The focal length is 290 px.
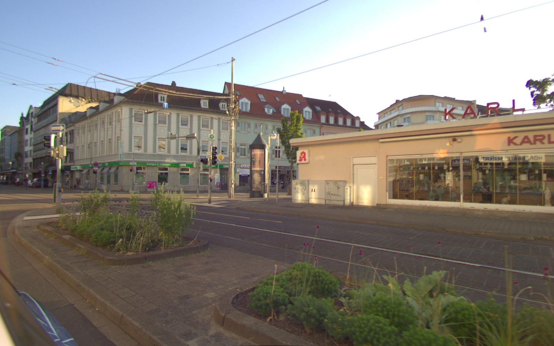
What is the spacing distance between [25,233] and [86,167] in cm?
4410

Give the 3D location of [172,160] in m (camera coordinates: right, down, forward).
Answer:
(-13.77, -1.50, 39.66)

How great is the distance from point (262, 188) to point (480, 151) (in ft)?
39.7

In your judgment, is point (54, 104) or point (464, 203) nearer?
point (464, 203)

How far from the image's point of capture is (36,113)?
7508 cm

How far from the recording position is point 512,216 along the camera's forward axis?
11465mm

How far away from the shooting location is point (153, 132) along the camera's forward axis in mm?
38701

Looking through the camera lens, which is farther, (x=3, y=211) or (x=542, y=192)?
(x=3, y=211)

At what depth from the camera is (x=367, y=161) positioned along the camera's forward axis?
15.8 m

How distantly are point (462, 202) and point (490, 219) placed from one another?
196cm

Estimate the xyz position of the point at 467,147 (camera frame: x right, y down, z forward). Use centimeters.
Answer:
(860, -104, 1271)

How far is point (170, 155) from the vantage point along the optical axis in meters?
39.5

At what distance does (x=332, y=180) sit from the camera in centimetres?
1668

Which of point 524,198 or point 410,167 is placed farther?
point 410,167

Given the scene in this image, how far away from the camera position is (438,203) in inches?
532

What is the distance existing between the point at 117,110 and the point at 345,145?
33.8 metres

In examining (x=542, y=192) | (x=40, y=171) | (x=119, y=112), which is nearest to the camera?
(x=542, y=192)

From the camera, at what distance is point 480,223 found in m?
9.97

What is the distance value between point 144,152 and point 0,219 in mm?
29438

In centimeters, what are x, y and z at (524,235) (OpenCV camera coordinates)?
(645, 158, 737)

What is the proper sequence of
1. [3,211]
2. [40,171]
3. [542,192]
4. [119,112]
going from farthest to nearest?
[40,171] → [119,112] → [3,211] → [542,192]

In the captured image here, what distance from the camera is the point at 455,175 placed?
16734 mm

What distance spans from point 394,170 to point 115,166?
3526 cm
